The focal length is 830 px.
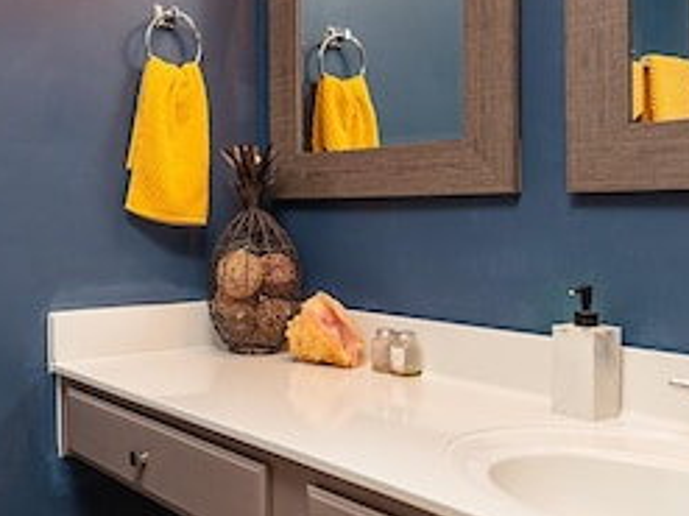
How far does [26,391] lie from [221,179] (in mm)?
692

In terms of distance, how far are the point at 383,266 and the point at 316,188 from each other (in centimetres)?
24

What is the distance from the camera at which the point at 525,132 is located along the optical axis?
5.15 feet

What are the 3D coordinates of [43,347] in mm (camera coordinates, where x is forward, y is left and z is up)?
(1694, 647, -194)

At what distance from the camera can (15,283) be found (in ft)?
5.37

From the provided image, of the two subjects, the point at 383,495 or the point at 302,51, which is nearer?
the point at 383,495

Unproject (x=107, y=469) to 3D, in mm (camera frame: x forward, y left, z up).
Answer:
(1566, 464, -416)

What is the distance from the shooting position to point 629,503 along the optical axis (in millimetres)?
1230

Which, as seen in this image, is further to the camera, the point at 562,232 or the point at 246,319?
the point at 246,319

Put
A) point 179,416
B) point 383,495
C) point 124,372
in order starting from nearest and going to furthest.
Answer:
point 383,495 → point 179,416 → point 124,372

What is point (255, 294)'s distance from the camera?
1.83 meters

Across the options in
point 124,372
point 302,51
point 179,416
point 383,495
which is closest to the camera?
point 383,495

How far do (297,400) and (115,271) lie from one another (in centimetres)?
61

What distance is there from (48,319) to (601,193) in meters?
1.08

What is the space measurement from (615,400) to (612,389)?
0.02 m

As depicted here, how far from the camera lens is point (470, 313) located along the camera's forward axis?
1.65 m

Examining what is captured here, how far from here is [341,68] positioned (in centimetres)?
189

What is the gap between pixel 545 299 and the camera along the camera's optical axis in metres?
1.55

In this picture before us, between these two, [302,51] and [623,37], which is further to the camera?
[302,51]

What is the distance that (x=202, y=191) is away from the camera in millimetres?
1904

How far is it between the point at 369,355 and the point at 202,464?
532mm

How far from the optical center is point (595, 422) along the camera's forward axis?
1.38 metres

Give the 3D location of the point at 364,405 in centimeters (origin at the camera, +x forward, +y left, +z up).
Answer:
(141, -2, -24)
